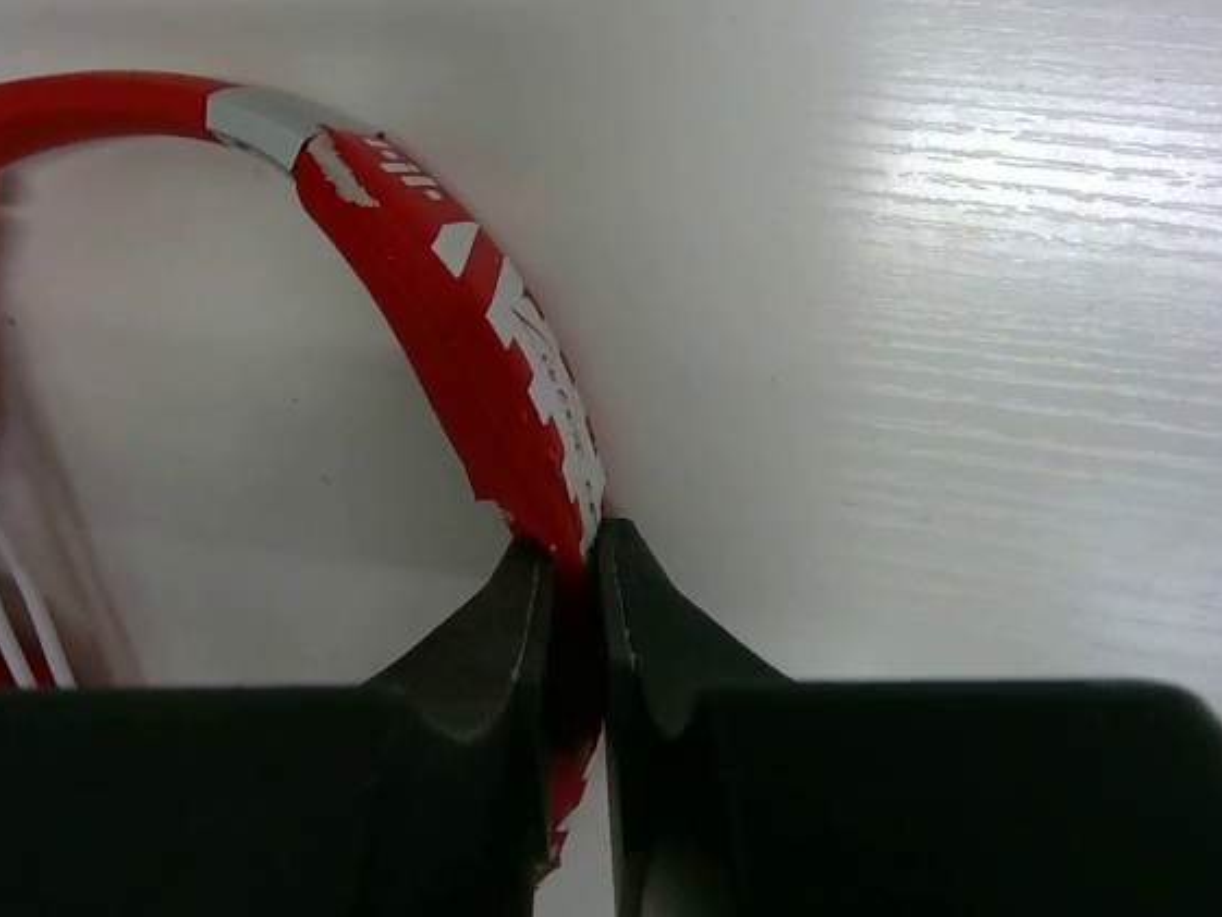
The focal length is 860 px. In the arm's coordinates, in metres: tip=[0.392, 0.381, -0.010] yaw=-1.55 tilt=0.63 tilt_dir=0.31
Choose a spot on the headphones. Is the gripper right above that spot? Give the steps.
Headphones: at (456, 301)
Where the gripper would land: (578, 533)
Offset right in the image ≈ -0.012 m
Offset up in the image ≈ 0.042 m
Image right, in the arm's axes = (cos(yaw), sin(yaw)) = (cos(-1.55), sin(-1.55)) = (0.021, -1.000)
Image up, in the arm's axes = (-sin(yaw), cos(yaw)) = (1.000, 0.021)
Move = offset right * image right + offset up * image up = -0.012 * (0.021, -1.000) + 0.042 * (1.000, 0.021) = (0.042, 0.013) m
New position = tip + move = (0.392, 0.381) + (0.042, 0.013) = (0.434, 0.394) m
Length of the move = sqrt(0.042^2 + 0.013^2) = 0.044 m
Lined up (within 0.02 m)? 0.044 >= 0.02, so no
